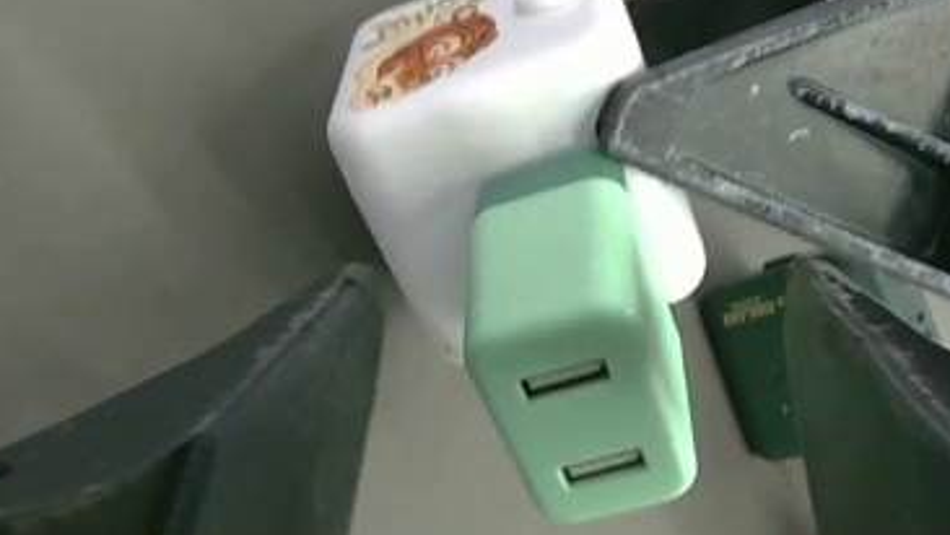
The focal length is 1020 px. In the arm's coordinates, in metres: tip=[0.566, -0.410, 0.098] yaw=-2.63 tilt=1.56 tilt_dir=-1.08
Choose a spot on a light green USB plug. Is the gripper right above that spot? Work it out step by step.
Light green USB plug: at (572, 338)
Spot straight below the gripper: (577, 282)
Gap right in the image ≈ 0.000 m
Gap up in the image ≈ -0.009 m
Image right, in the arm's axes = (cos(yaw), sin(yaw)) = (cos(-2.63), sin(-2.63)) = (-0.872, -0.490)
Image up, in the arm's axes = (-sin(yaw), cos(yaw)) = (0.490, -0.872)
Move = gap right × image right + gap up × image up = 0.000 × (-0.872, -0.490) + (-0.009) × (0.490, -0.872) = (-0.004, 0.008) m
Goal = tip + move = (0.566, -0.410) + (-0.004, 0.008) = (0.562, -0.402) m
Distance to move = √((-0.004)² + 0.008²) = 0.009 m
Lined up (within 0.02 m)? 0.009 < 0.02, so yes
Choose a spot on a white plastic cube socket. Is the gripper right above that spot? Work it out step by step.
White plastic cube socket: at (481, 79)
Spot straight below the gripper: (577, 282)
Gap right in the image ≈ -0.013 m
Gap up in the image ≈ 0.037 m
Image right, in the arm's axes = (cos(yaw), sin(yaw)) = (cos(-2.63), sin(-2.63)) = (-0.872, -0.490)
Image up, in the arm's axes = (-sin(yaw), cos(yaw)) = (0.490, -0.872)
Move = gap right × image right + gap up × image up = -0.013 × (-0.872, -0.490) + 0.037 × (0.490, -0.872) = (0.029, -0.026) m
Goal = tip + move = (0.566, -0.410) + (0.029, -0.026) = (0.595, -0.436) m
Distance to move = √(0.029² + (-0.026)²) = 0.039 m
Lined up (within 0.02 m)? 0.039 ≥ 0.02, so no
